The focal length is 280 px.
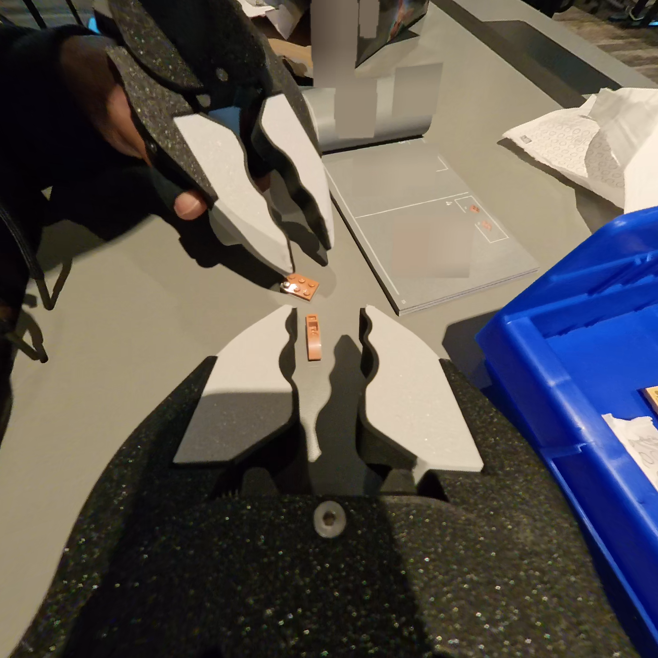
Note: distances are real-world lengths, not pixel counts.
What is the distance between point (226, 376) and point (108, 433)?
4.59 inches

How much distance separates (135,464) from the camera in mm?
61

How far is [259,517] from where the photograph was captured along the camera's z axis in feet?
0.163

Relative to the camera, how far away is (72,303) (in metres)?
0.185

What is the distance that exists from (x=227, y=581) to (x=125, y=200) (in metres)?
0.287

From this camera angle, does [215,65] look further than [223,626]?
Yes

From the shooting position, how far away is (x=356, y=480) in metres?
0.145

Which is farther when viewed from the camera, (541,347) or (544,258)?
(544,258)

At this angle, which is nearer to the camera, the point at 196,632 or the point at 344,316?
the point at 196,632

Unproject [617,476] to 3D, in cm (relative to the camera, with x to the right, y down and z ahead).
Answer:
(11.0, 5.6, 10.5)

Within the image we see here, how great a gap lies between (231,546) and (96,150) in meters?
0.292

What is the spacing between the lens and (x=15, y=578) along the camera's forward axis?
0.395 feet

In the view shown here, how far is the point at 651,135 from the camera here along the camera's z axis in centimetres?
22.1

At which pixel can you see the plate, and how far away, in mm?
(301,286), 198 mm

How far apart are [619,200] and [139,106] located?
1.214 ft

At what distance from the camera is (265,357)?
0.093 meters

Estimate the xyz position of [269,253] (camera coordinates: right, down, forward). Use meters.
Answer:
(-0.035, -0.045, 0.162)

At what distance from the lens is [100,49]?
0.158 metres
